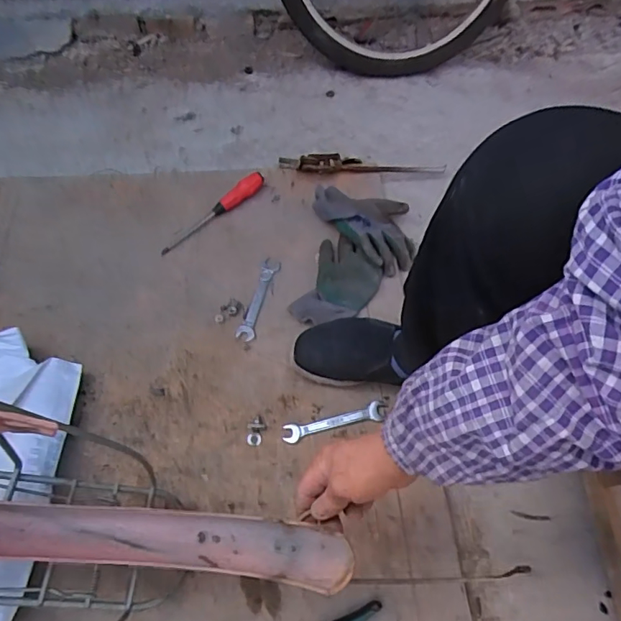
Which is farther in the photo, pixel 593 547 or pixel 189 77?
pixel 189 77

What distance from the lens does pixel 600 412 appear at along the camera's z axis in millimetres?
291

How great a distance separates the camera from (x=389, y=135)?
106.2cm

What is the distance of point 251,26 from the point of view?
121.5 centimetres

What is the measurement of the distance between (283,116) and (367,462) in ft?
2.737

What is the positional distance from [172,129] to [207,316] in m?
0.469

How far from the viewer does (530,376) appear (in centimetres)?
31.8

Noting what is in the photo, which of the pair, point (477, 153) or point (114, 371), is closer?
point (477, 153)

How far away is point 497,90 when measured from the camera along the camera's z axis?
3.878 ft

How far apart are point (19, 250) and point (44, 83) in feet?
1.529

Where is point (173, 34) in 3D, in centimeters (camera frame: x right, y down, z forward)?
(-31.7, -63.9, 117.6)

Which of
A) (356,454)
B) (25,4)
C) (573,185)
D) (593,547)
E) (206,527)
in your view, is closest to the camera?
(573,185)

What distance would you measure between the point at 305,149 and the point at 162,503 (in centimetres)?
72.2

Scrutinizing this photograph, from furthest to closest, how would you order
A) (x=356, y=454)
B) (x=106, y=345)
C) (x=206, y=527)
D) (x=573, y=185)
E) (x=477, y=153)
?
(x=106, y=345)
(x=206, y=527)
(x=356, y=454)
(x=477, y=153)
(x=573, y=185)

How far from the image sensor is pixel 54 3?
1102mm

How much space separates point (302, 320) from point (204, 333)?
0.155 m

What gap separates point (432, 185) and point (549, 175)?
68.8cm

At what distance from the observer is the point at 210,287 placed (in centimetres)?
83.8

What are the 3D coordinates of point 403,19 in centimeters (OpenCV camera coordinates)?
(23.0, -71.9, 125.5)

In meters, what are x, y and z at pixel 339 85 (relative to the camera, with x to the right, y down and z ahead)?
(0.066, -0.513, 1.159)

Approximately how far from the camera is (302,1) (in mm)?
1075

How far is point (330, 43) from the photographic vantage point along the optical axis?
3.648 ft

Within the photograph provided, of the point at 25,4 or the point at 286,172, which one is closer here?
the point at 286,172
